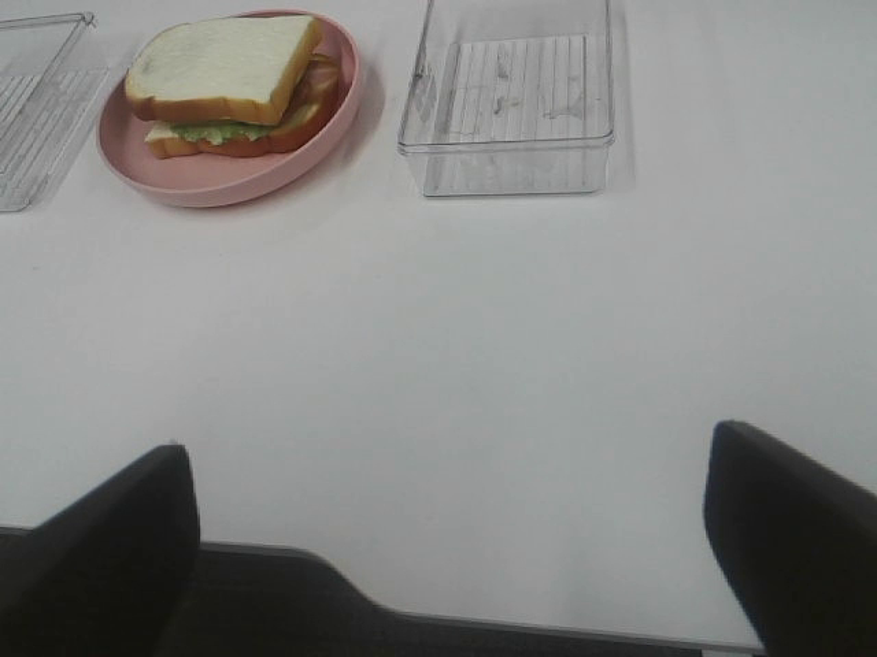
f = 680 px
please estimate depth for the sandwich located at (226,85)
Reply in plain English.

Looks like 0.486 metres.

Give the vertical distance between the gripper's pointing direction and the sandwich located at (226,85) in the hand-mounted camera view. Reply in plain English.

Move 0.043 metres up.

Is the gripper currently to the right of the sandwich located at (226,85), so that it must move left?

Yes.

